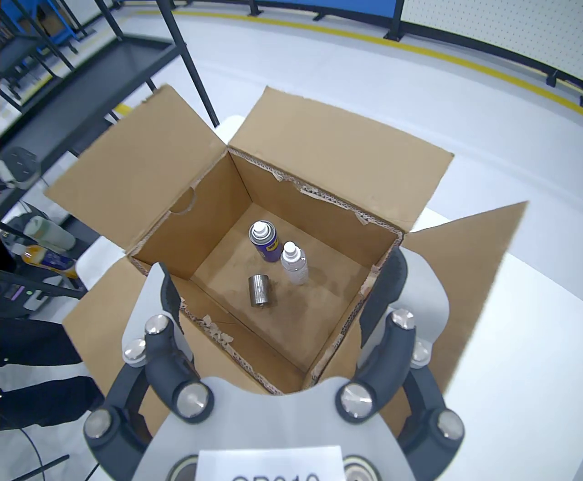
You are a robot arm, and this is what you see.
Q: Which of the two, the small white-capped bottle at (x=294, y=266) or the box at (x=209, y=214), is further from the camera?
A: The box is the farther one.
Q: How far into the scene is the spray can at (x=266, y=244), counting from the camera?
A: Depth: 0.355 m.
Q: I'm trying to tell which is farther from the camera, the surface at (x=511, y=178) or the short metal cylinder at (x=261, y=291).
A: Probably the surface at (x=511, y=178).
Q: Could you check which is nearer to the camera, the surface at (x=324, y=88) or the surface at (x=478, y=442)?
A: the surface at (x=478, y=442)
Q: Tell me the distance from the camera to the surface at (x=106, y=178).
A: That's 0.289 m.
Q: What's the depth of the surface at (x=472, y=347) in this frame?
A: Close to 0.336 m.
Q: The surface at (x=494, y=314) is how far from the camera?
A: It's roughly 0.348 m from the lens.
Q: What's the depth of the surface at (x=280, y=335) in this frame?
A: Roughly 0.376 m.
